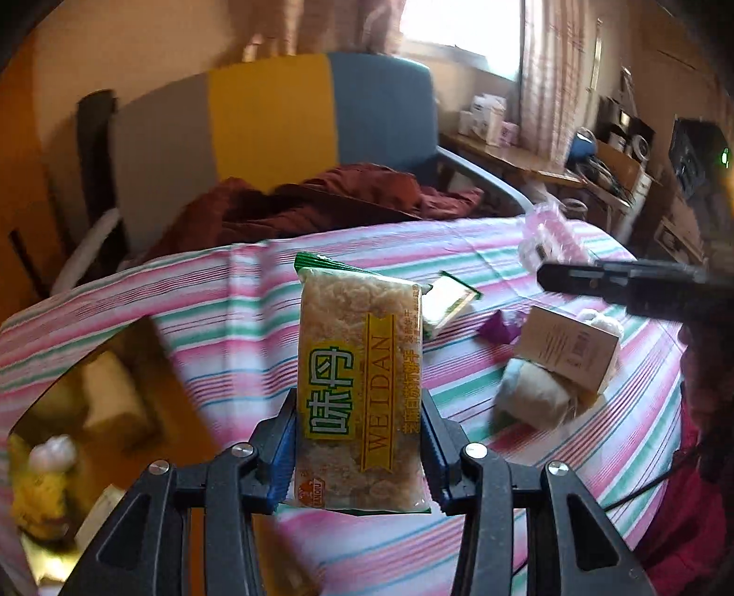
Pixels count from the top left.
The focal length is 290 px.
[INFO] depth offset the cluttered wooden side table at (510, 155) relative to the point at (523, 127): -20 cm
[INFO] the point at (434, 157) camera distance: 94 cm
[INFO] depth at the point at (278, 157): 78 cm
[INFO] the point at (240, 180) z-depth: 53 cm
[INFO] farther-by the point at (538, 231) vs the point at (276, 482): 9 cm
